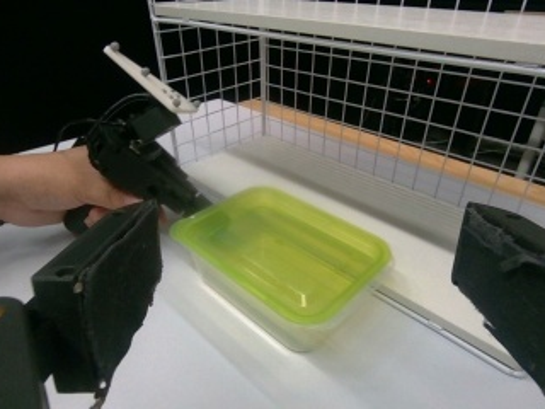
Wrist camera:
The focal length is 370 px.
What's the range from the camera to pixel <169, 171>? 34 cm
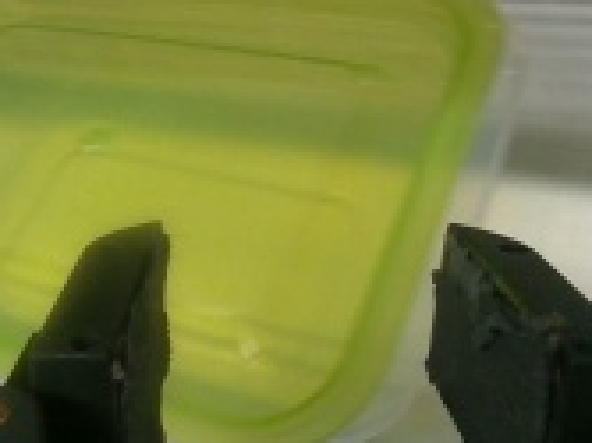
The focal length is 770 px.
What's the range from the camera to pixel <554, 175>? 19 cm
